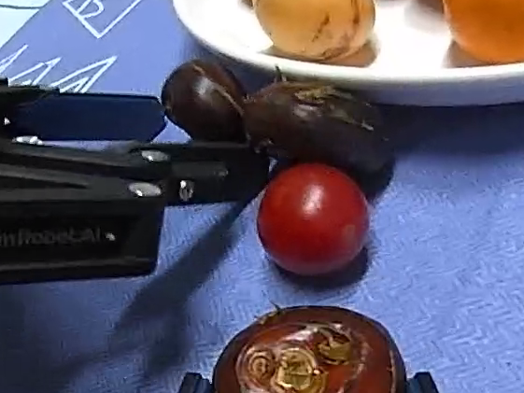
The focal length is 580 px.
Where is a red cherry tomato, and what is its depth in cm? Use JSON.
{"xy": [311, 217], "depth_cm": 14.5}
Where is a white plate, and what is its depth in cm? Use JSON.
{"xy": [431, 81], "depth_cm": 14.8}
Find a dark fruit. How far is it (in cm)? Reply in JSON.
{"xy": [311, 385], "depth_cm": 11.3}
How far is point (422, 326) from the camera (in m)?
0.144
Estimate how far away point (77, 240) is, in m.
0.111
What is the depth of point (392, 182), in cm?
17.5
